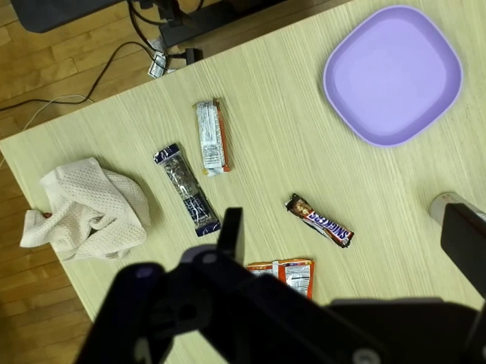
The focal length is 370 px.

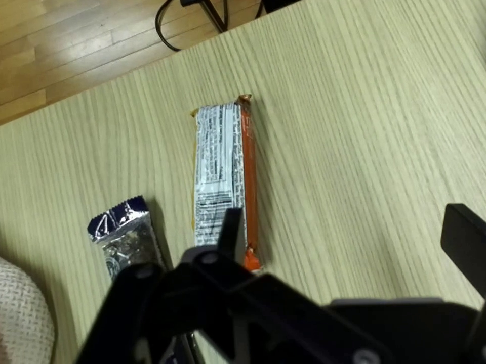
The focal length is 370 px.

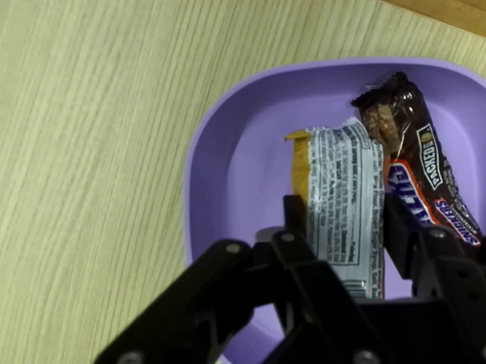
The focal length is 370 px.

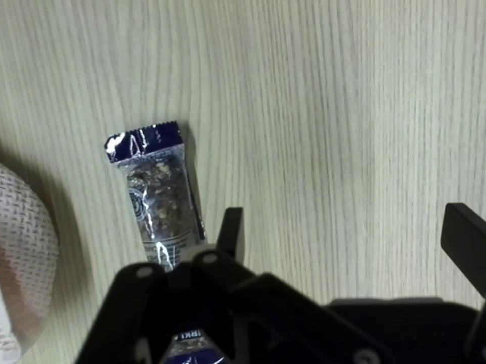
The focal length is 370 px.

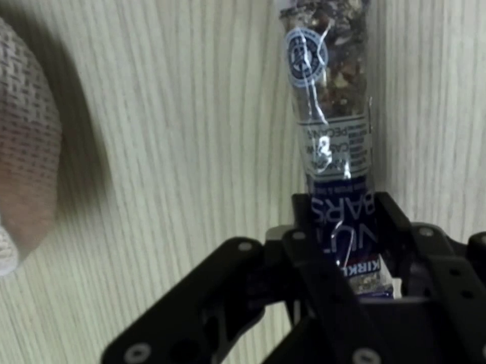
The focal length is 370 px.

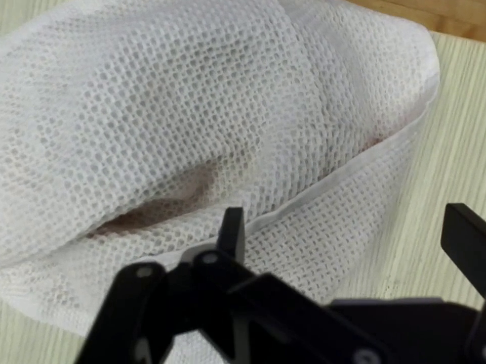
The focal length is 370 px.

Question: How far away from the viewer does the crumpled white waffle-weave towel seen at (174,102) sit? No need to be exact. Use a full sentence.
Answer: The crumpled white waffle-weave towel seen at (174,102) appears at a camera distance of 21 cm.

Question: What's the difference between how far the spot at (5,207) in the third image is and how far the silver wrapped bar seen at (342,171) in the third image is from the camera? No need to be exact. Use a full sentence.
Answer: The depth of the spot at (5,207) in the third image exceeds that of the silver wrapped bar seen at (342,171) in the third image by 9 cm.

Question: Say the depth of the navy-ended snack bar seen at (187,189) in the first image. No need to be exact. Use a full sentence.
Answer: From the look of it, the navy-ended snack bar seen at (187,189) in the first image is 63 cm from the camera.

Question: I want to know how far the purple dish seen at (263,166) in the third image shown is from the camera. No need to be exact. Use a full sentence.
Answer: The purple dish seen at (263,166) in the third image shown is at a depth of 22 cm.

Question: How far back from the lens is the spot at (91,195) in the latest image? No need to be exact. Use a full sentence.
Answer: The distance between the lens and the spot at (91,195) in the latest image is 20 cm.

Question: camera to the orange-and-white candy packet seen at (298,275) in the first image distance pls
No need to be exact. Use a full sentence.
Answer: The camera is separated from the orange-and-white candy packet seen at (298,275) in the first image by 64 cm.

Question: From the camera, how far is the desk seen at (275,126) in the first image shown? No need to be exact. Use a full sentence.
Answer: Measured from the camera, the desk seen at (275,126) in the first image shown is 61 cm away.

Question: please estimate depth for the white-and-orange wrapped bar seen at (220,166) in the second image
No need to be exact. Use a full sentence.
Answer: The white-and-orange wrapped bar seen at (220,166) in the second image is at a depth of 24 cm.

